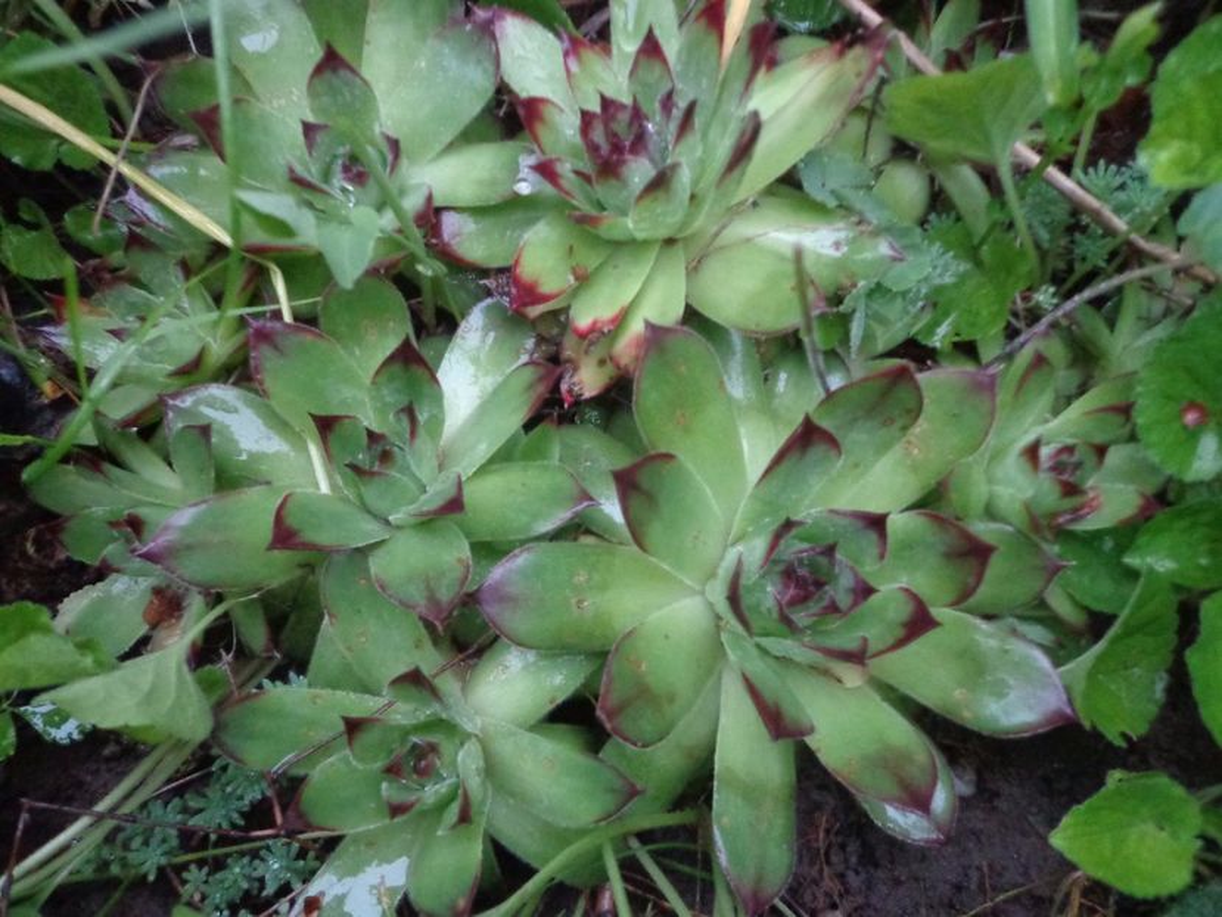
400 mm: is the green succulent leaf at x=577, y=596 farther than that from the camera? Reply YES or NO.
NO

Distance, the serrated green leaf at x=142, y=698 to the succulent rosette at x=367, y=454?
59 mm

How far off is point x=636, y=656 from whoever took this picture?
276 mm

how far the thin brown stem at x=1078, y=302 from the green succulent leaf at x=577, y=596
112 mm

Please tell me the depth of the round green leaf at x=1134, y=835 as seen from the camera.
278 mm

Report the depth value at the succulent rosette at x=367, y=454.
289 mm

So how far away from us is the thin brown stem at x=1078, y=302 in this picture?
303 mm

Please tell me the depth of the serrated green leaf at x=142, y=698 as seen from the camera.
282 mm

